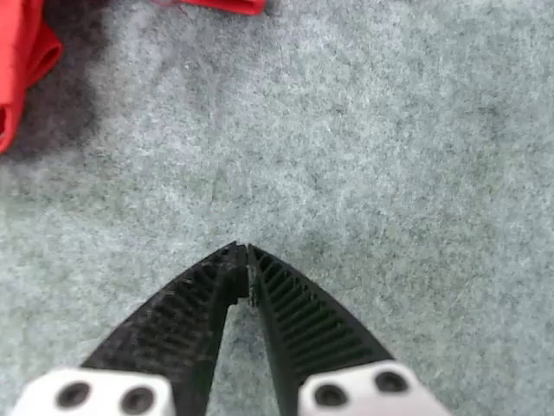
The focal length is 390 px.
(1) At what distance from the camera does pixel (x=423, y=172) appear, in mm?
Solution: 149 millimeters
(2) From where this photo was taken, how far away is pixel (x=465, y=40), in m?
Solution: 0.152 meters
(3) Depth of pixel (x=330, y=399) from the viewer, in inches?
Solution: 2.8 inches
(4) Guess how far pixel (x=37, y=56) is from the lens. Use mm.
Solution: 129 millimeters
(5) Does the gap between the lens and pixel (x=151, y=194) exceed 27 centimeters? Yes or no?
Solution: no
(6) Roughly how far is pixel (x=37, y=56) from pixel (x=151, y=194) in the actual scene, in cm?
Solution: 5.7 centimeters
